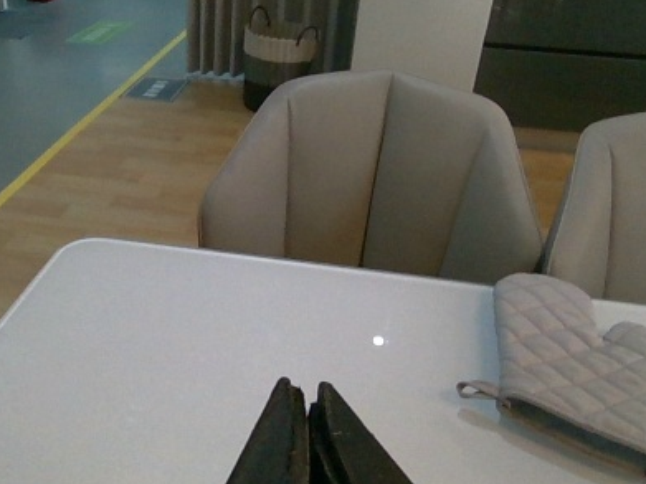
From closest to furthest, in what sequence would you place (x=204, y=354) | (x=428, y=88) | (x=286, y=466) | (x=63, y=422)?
1. (x=286, y=466)
2. (x=63, y=422)
3. (x=204, y=354)
4. (x=428, y=88)

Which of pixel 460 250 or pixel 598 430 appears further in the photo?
pixel 460 250

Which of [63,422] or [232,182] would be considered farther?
[232,182]

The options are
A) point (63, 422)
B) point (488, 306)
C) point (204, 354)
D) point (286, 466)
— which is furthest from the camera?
point (488, 306)

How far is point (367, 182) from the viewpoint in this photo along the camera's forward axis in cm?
92.0

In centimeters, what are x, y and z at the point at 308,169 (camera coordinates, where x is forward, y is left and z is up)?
(90.6, 2.2, 9.8)

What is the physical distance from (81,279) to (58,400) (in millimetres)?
209

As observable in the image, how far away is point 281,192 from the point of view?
911mm

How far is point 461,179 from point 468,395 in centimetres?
35.9

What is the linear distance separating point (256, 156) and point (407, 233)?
23.4 cm

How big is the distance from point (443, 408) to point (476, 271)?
1.091 feet

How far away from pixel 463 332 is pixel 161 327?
0.321m

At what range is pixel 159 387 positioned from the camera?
23.51 inches

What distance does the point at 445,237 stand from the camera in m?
0.927

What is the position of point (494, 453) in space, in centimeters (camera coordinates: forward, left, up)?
(56.3, -14.2, -17.6)

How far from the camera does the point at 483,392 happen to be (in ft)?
2.008

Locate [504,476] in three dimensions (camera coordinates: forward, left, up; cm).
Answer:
(54.1, -14.4, -18.8)

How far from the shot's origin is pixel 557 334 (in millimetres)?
685

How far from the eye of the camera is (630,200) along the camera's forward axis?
2.995ft

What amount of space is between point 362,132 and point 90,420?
522mm

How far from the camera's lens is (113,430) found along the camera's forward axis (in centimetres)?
54.3

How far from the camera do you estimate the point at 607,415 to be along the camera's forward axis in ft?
1.890

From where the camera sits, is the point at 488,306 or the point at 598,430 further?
the point at 488,306
